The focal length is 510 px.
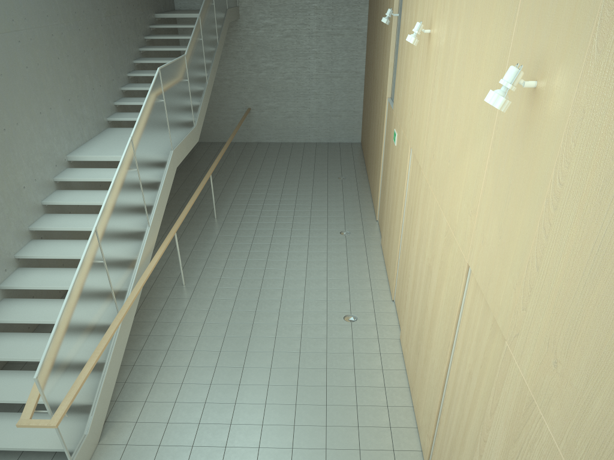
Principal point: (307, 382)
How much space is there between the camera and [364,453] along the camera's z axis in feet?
15.9

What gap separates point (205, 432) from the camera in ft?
16.7

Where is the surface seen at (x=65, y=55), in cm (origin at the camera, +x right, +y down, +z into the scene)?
(-344, -467, 727)

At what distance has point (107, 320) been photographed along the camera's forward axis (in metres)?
5.18

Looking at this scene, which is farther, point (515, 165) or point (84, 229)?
point (84, 229)

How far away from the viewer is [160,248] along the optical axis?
21.4 ft

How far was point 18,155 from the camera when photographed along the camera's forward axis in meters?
6.18

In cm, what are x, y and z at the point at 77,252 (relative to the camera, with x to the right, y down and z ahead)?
(-279, -158, 619)

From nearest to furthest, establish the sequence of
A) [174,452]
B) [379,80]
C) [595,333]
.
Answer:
[595,333] < [174,452] < [379,80]

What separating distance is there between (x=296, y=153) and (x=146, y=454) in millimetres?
10853

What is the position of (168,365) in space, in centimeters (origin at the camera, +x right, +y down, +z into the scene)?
(-162, -20, 598)

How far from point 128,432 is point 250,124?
1164 cm

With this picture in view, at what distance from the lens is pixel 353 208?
10.1 metres

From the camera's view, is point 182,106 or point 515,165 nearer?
point 515,165

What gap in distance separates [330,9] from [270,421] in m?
11.8

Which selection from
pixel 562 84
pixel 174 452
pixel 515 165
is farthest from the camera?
pixel 174 452

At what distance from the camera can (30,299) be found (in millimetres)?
5925

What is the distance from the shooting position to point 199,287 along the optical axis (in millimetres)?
7496

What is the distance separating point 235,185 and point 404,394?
7706mm

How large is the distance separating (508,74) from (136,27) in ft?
33.8

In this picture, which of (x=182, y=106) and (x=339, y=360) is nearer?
(x=339, y=360)

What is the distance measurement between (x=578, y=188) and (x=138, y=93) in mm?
10540

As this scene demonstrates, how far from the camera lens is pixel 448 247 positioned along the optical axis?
3.96 m
